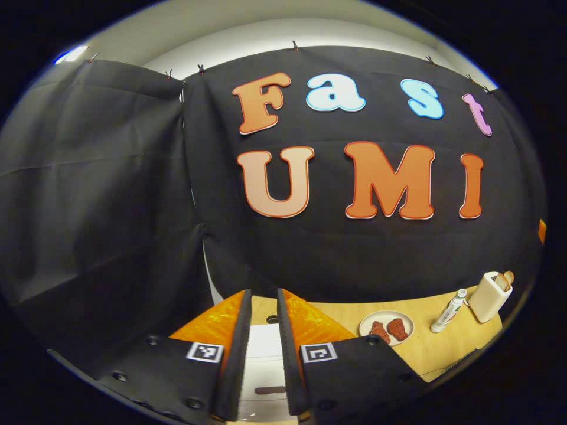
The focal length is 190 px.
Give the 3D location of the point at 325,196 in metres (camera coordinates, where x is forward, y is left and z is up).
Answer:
(0.712, -0.161, 0.068)

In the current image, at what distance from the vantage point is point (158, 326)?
0.58m

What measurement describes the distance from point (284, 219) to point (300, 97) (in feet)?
1.98

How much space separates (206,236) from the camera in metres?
1.00

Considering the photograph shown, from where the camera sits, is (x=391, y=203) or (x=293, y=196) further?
(x=293, y=196)

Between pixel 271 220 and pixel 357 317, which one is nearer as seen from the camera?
pixel 357 317

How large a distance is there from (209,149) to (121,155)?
0.46m

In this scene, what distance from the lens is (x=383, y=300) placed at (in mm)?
687

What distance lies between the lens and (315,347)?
0.06 m

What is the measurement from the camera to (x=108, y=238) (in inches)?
17.08

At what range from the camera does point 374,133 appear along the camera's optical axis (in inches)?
23.07

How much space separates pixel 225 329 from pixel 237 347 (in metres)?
0.02

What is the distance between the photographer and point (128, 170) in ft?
1.73

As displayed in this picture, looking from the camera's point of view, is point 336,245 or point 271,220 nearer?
point 336,245

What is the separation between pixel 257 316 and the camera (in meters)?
0.62

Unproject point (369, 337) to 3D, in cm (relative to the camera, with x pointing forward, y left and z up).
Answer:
(6.6, -4.5, -6.8)

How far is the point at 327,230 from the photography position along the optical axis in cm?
73.3

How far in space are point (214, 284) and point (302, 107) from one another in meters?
1.22

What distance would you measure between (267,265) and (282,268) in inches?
3.23

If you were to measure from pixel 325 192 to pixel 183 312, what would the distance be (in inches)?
38.75

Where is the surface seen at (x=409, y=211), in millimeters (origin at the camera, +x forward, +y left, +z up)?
(592, -470, 5)
